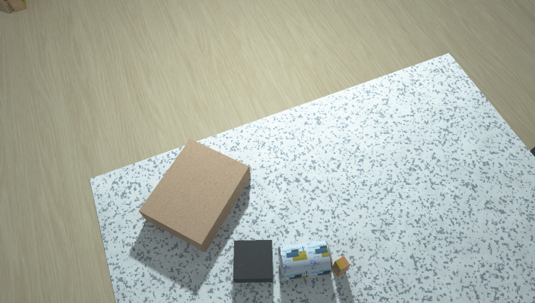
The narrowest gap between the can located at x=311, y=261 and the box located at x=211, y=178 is 15 cm.
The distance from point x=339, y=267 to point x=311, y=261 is 6 cm.
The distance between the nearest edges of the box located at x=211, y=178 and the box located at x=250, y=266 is 5 cm.
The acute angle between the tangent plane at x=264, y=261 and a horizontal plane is 0°.
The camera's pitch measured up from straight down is 29°.
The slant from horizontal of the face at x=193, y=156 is 0°.
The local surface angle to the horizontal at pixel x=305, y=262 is 22°.
